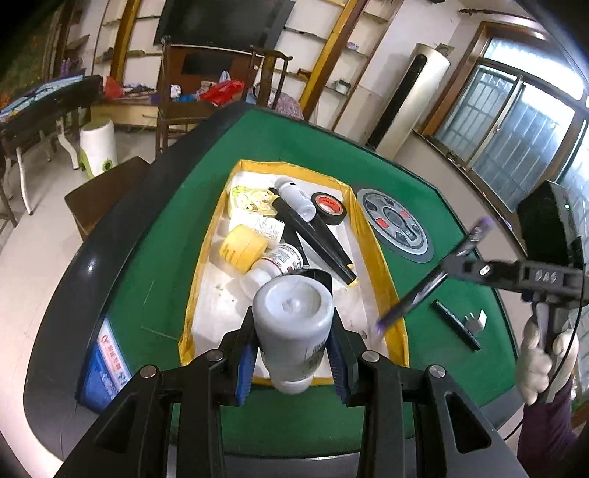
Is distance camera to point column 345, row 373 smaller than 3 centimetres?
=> No
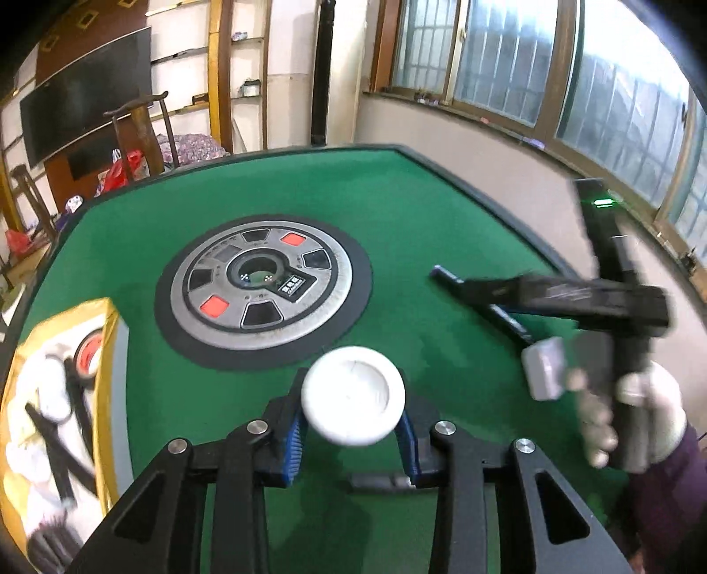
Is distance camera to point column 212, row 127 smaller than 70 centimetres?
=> No
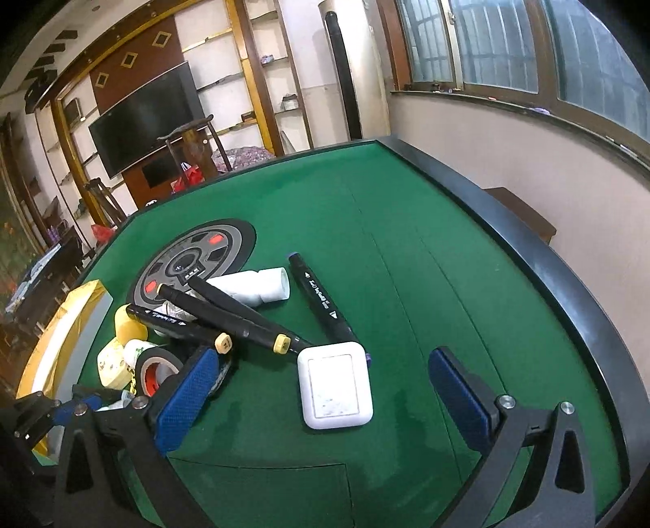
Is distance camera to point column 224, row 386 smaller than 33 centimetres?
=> Yes
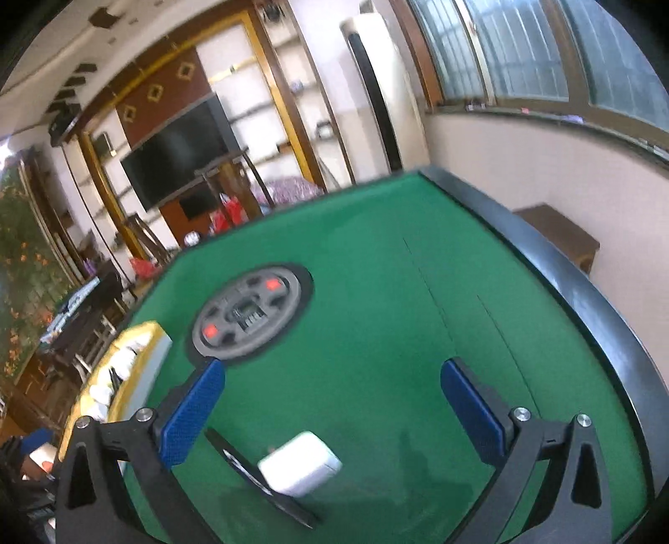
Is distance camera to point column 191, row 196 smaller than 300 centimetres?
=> Yes
